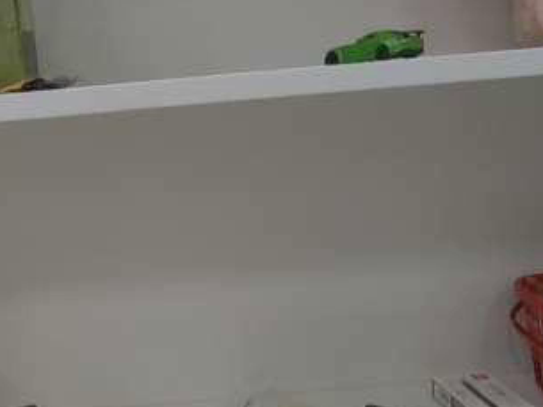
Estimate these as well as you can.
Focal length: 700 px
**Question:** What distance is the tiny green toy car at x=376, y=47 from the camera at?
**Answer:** Approximately 56.5 cm.

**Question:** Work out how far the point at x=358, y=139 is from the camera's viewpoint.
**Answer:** 74.3 cm from the camera.

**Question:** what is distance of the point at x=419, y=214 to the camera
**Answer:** Depth: 76.7 cm.

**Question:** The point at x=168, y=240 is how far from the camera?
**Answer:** 72.9 cm from the camera.

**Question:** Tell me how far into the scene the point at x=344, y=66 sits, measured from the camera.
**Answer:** 48.9 cm.

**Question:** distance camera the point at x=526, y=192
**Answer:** Maybe 78.2 cm.

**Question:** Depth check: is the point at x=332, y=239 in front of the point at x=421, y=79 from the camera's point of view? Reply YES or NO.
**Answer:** NO

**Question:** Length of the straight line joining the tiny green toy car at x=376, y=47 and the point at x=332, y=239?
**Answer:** Somewhere around 24.8 cm.

